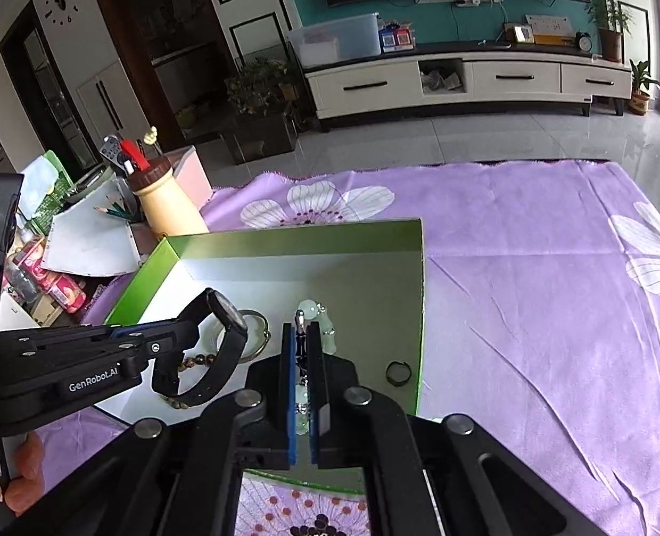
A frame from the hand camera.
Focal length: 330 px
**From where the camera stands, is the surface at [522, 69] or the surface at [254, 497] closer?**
The surface at [522, 69] and the surface at [254, 497] differ in depth, and the closer of them is the surface at [254, 497].

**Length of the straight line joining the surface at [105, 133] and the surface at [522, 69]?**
Straight-line distance, the surface at [105, 133] to the surface at [522, 69]: 323 centimetres.

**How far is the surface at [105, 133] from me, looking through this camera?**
The photo places the surface at [105, 133] at a depth of 226 centimetres.

